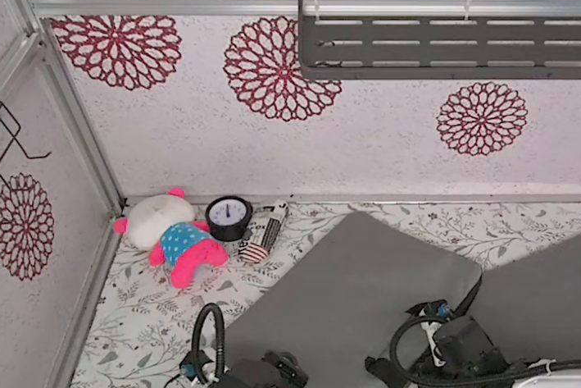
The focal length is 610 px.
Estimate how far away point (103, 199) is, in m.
1.236
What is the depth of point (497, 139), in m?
1.183
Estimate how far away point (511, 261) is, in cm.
114.8
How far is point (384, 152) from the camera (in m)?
1.210
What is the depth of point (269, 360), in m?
0.809
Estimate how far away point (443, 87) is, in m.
1.095
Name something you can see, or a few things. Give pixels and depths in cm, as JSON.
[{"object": "small striped tool", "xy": [256, 250], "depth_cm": 111.4}, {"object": "pink white plush toy", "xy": [165, 225], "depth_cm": 110.1}, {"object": "black round gauge", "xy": [229, 216], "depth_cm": 117.7}]
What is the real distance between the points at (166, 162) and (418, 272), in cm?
54.9
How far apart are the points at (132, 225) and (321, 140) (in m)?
0.386
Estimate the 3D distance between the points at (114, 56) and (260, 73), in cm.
24.3
